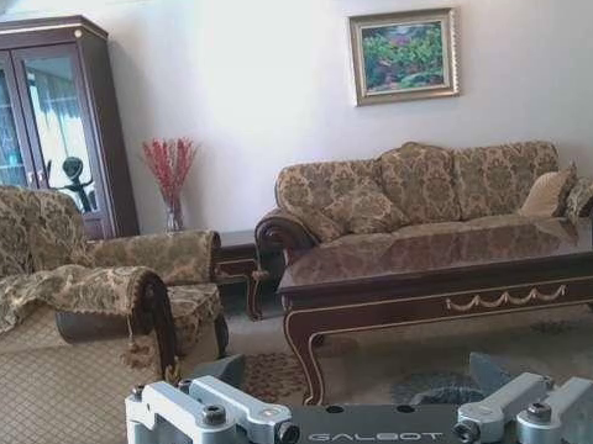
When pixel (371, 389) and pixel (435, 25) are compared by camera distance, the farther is pixel (435, 25).
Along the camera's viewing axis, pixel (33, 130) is 3.5 m out.
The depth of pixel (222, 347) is 2.5 m.
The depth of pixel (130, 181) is 3.8 m.
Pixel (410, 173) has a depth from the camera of 3.5 m.
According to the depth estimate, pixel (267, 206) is 3.8 m from the camera.
